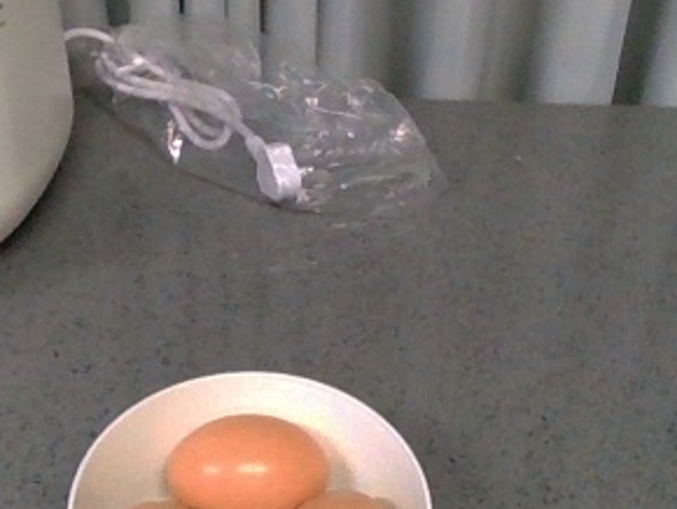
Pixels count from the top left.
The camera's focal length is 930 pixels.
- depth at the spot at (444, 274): 0.497 metres
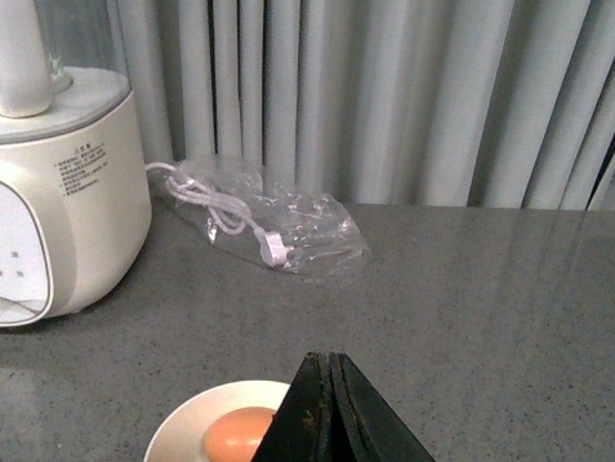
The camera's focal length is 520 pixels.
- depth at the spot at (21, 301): 0.364 metres
